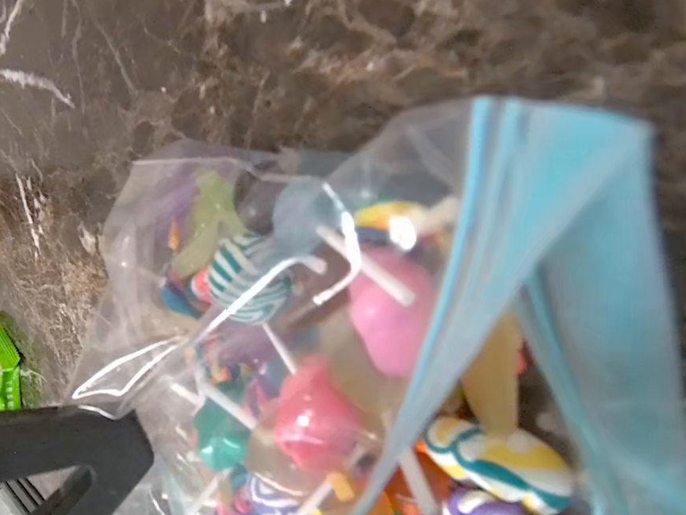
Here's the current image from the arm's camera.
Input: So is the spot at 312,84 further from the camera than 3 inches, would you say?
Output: Yes
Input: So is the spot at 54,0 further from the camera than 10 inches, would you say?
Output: No
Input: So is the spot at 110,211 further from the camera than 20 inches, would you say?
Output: No
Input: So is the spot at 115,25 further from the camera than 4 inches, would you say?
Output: Yes
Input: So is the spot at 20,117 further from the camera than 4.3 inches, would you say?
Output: Yes
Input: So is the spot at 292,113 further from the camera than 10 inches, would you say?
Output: No
